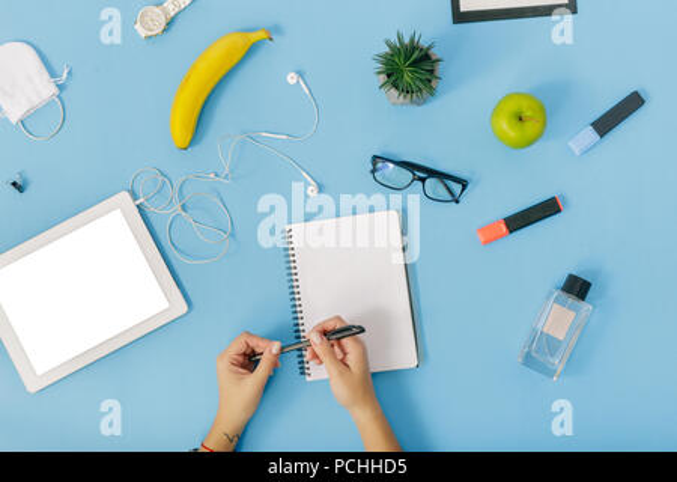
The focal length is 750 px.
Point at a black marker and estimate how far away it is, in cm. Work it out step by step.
Location: (328, 336)
Edges: (250, 359), (363, 327)
Size in pixels = sqrt((363 - 250)**2 + (359 - 327)**2) = 117 px
True size ~ 14.9 cm
Distance = focal length * true size / size in pixels = 750 * 14.9 / 117 = 95.5 cm
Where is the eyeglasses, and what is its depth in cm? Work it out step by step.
Location: (420, 173)
Edges: (372, 166), (464, 192)
Size in pixels = sqrt((464 - 372)**2 + (192 - 166)**2) = 96 px
True size ~ 12.8 cm
Distance = focal length * true size / size in pixels = 750 * 12.8 / 96 = 100.0 cm
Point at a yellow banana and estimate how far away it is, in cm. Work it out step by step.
Location: (206, 80)
Edges: (172, 137), (261, 29)
Size in pixels = sqrt((261 - 172)**2 + (137 - 29)**2) = 140 px
True size ~ 18.5 cm
Distance = focal length * true size / size in pixels = 750 * 18.5 / 140 = 99.1 cm
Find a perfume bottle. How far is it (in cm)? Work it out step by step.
Location: (557, 329)
Edges: (537, 371), (581, 279)
Size in pixels = sqrt((581 - 537)**2 + (371 - 279)**2) = 102 px
True size ~ 13.6 cm
Distance = focal length * true size / size in pixels = 750 * 13.6 / 102 = 100.0 cm
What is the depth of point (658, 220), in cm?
101.9
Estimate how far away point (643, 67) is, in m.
1.020
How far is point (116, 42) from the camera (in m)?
1.026
